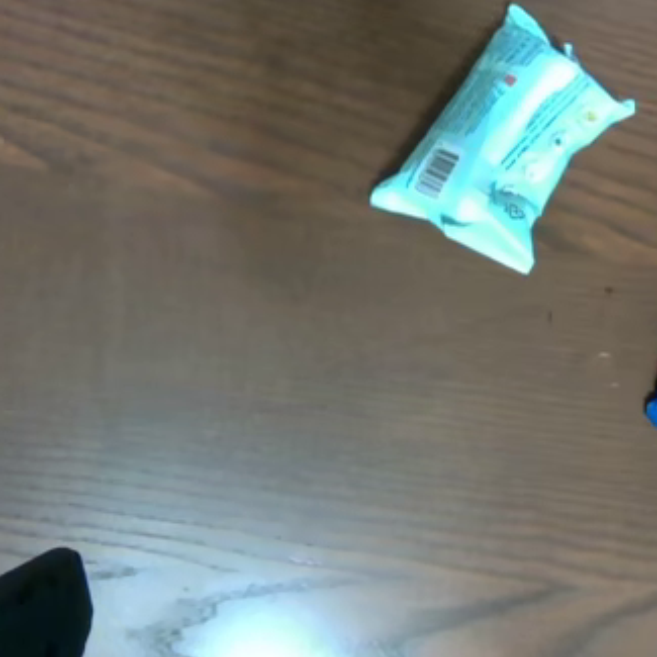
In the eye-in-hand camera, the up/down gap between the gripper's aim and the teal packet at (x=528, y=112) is 39 millimeters up.
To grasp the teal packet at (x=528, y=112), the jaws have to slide right.
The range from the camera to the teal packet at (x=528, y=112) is 316 millimeters.
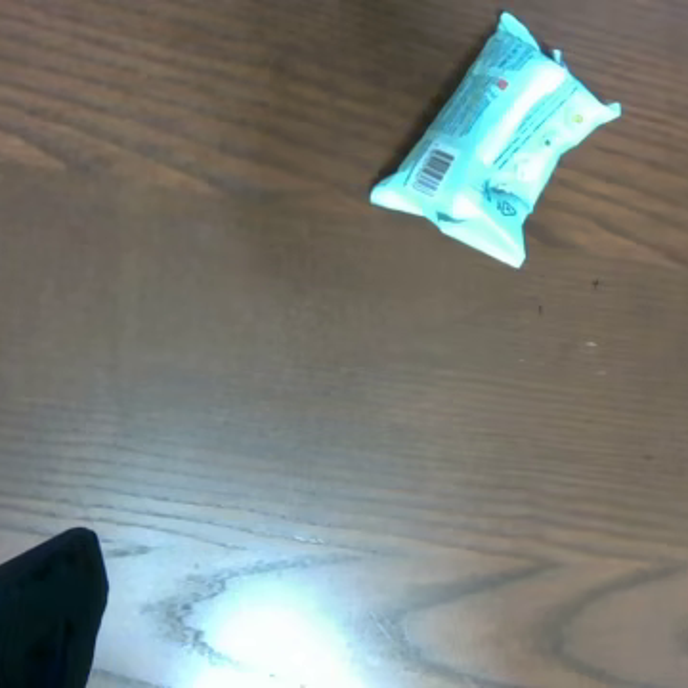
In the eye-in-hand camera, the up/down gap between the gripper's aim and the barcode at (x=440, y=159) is 20 millimeters up.
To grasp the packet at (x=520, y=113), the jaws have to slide right.
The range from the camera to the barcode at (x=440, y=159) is 308 millimeters.
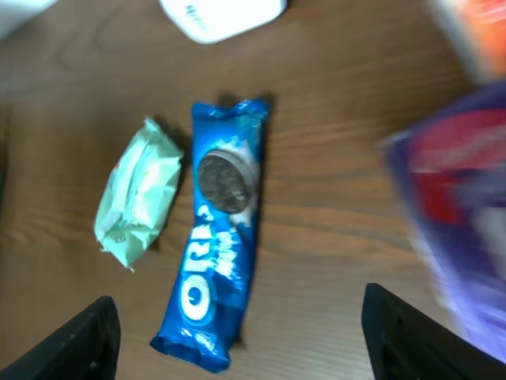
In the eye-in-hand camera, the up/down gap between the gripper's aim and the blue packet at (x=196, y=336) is 116 millimeters down.
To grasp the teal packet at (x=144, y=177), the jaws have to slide left.
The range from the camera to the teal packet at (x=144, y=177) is 282 millimeters.
